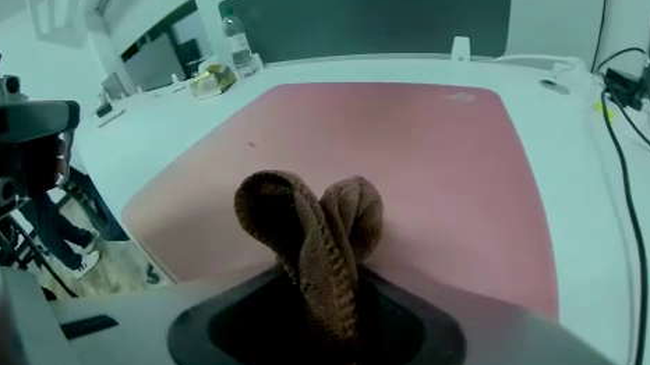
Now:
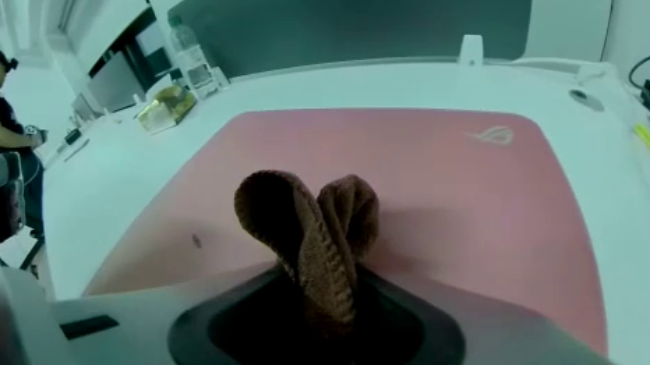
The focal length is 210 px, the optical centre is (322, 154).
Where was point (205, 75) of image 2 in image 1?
[247, 58]
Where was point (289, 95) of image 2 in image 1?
[317, 75]
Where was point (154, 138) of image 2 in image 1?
[199, 104]
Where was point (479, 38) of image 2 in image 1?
[466, 39]
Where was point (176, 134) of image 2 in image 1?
[219, 101]
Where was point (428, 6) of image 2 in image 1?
[428, 14]
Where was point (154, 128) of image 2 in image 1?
[201, 95]
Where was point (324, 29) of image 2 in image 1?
[347, 29]
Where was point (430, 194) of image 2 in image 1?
[409, 122]
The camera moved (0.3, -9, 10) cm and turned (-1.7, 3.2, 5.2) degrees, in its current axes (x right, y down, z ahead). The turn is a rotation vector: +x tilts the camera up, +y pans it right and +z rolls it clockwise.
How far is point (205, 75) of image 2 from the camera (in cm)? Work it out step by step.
In image 1: (247, 58)
Lens distortion: too large to triangulate
Estimated depth ≈ 47.8 cm
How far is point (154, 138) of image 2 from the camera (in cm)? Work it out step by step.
In image 1: (199, 104)
Lens distortion: too large to triangulate
Estimated depth ≈ 40.5 cm
